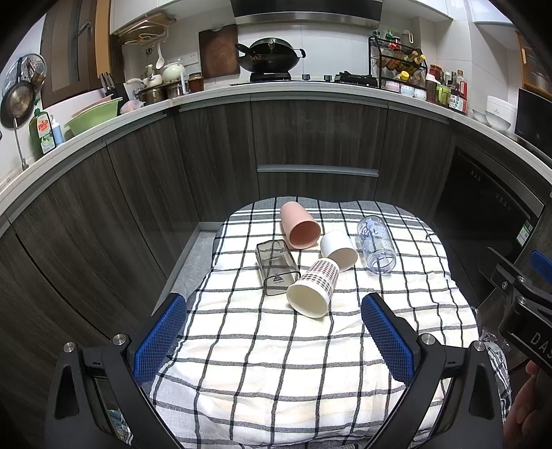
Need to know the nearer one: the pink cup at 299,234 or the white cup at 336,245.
Between the white cup at 336,245 and the pink cup at 299,234, the nearer to the camera turns out to be the white cup.

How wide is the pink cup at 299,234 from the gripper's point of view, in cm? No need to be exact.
The physical width of the pink cup at 299,234 comes out to 7 centimetres.

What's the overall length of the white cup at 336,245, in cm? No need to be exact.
The estimate for the length of the white cup at 336,245 is 8 centimetres.

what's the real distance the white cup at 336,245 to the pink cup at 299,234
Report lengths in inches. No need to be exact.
The pink cup at 299,234 lies at a distance from the white cup at 336,245 of about 4 inches.

